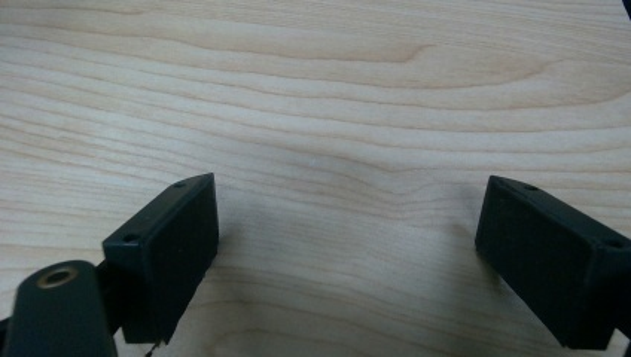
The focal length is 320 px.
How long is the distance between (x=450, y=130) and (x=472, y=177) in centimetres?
2.1

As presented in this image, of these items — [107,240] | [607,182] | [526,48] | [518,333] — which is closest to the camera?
[107,240]

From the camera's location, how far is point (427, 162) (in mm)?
117

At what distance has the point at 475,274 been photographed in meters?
0.100

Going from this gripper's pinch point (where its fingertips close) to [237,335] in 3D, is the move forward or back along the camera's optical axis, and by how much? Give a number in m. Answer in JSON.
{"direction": "back", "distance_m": 0.019}

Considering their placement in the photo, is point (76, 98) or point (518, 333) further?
point (76, 98)

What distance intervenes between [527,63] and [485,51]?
18 mm

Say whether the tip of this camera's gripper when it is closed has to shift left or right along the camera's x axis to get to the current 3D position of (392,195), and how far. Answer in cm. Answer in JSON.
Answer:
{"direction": "right", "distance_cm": 1.8}

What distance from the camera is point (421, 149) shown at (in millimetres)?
119

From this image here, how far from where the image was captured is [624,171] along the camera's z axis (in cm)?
11.5

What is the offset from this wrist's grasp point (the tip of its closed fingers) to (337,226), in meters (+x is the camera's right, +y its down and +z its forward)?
(-0.002, 0.009, -0.006)

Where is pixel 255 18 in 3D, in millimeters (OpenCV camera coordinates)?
(-28, -75, 151)

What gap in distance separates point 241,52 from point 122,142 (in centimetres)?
6.1

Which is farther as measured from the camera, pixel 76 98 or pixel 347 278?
pixel 76 98

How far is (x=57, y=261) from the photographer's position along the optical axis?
10.2 cm

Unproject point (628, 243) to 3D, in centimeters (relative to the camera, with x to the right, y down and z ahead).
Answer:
(5.8, 1.2, 6.0)

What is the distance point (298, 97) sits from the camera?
0.426ft

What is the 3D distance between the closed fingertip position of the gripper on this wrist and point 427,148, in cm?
3.8

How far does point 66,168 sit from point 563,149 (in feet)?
0.598

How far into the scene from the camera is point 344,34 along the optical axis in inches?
5.74

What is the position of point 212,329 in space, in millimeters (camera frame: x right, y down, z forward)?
(-30, 44, 94)

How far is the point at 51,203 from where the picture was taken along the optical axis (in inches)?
4.34

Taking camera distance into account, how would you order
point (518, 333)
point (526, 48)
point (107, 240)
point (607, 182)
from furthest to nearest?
point (526, 48) → point (607, 182) → point (518, 333) → point (107, 240)

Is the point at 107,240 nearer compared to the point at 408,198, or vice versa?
the point at 107,240

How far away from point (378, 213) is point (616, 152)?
0.305ft

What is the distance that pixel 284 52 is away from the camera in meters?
0.141

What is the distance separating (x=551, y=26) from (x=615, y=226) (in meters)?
0.096
